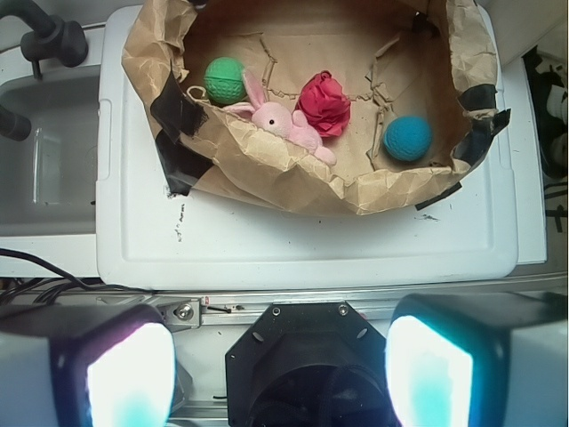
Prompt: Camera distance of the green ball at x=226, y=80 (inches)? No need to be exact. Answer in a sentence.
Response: The camera is separated from the green ball at x=226, y=80 by 10 inches.

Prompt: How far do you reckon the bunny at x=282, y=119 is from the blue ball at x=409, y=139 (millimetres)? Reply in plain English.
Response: Straight-line distance, the bunny at x=282, y=119 to the blue ball at x=409, y=139: 114 millimetres.

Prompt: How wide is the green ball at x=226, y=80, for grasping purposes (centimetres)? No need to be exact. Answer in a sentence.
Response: A grasp on the green ball at x=226, y=80 requires a jaw opening of about 4 centimetres.

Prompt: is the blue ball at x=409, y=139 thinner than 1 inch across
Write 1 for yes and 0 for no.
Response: 0

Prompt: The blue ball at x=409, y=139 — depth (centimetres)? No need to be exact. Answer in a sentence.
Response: Along the camera's viewing axis, the blue ball at x=409, y=139 is 25 centimetres out.

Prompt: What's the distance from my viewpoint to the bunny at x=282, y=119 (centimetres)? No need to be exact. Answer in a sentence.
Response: Looking through the camera, the bunny at x=282, y=119 is about 25 centimetres away.

